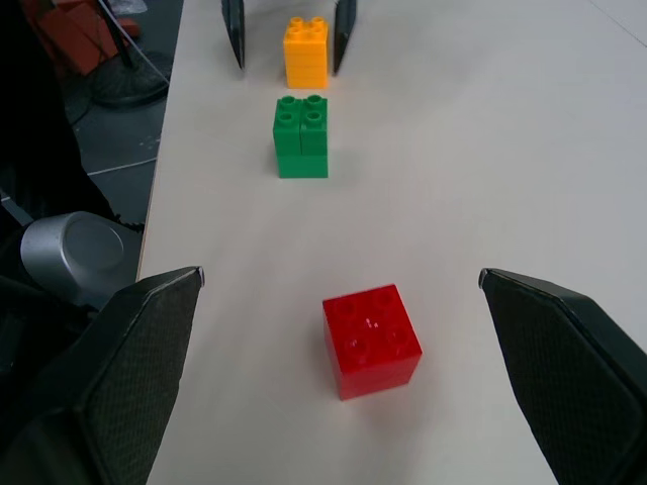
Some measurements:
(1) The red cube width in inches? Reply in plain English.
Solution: 1.3 in, roughly.
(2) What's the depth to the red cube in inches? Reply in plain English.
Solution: 5.8 in or so.
